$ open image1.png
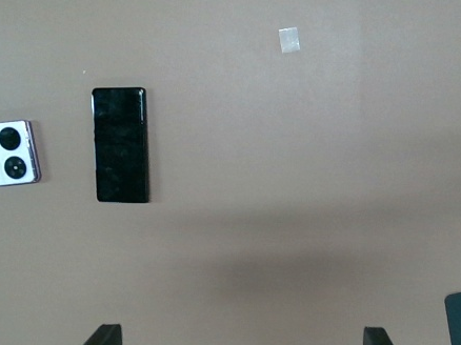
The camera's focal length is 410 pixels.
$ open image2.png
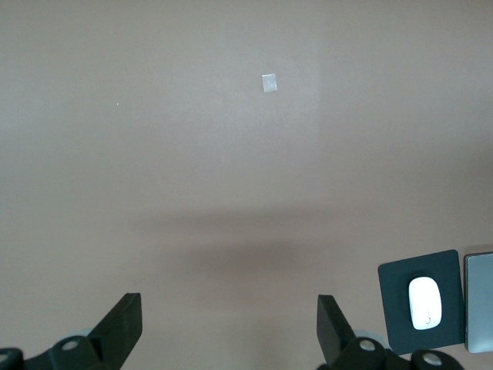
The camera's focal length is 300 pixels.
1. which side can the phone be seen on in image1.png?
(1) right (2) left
2
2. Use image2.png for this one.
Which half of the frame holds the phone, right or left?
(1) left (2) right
2
